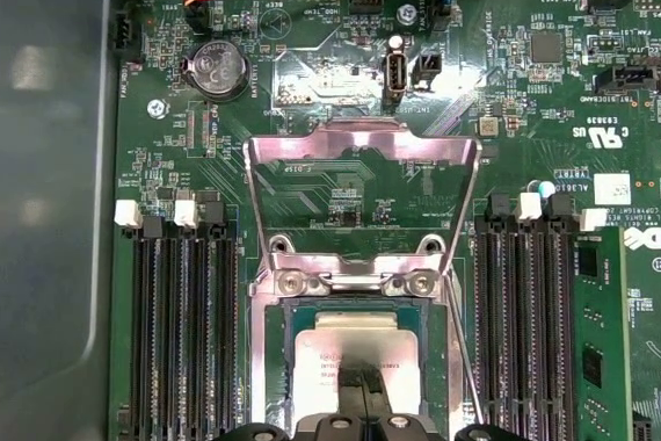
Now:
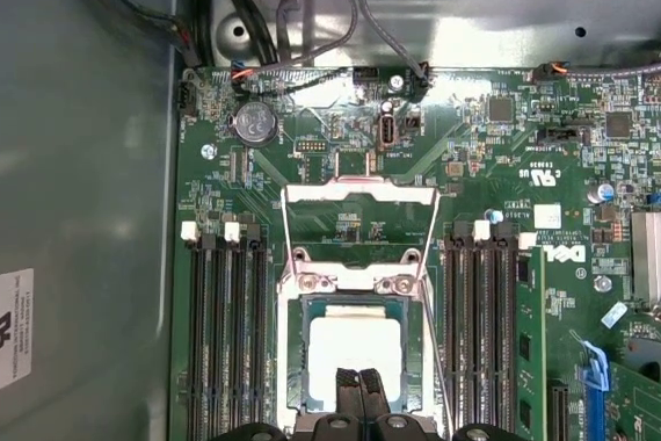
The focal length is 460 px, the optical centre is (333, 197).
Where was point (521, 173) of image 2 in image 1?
[575, 132]
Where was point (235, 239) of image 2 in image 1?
[190, 223]
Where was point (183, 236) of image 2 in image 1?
[118, 219]
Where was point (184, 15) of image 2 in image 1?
out of view
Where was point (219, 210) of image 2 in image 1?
[173, 187]
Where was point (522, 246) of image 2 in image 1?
[586, 227]
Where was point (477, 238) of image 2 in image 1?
[523, 217]
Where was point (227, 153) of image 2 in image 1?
[183, 111]
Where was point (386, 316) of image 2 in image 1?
[398, 326]
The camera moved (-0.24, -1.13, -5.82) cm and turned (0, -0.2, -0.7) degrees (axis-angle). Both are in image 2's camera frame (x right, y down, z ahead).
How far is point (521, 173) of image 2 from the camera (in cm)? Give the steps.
In image 1: (575, 132)
Lens distortion: small
With the camera's turn undone = (575, 132) rotated by (0, 0.2, 0.7) degrees = (578, 135)
Parallax in x = 578 - 521 = 57 px
Pixels from centre = 578 - 333 = 245 px
Depth = (focal length * move right - pixels from centre * move ahead) / parallax = (460 * (-0.24) - 245 * (-5.82)) / 57 = (-110.4 - (-1425.9)) / 57 = 1315.5 / 57 = 23.1 cm
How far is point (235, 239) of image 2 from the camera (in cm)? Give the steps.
In image 1: (190, 223)
Lens distortion: small
With the camera's turn undone = (190, 223) rotated by (0, 0.2, 0.7) degrees = (191, 221)
Parallax in x = 191 - 235 = -44 px
Pixels from centre = 191 - 333 = -142 px
Depth = (focal length * move right - pixels from centre * move ahead) / parallax = (460 * (-0.24) - (-142) * (-5.82)) / (-44) = (-110.4 - 826.44) / (-44) = -936.84 / (-44) = 21.3 cm
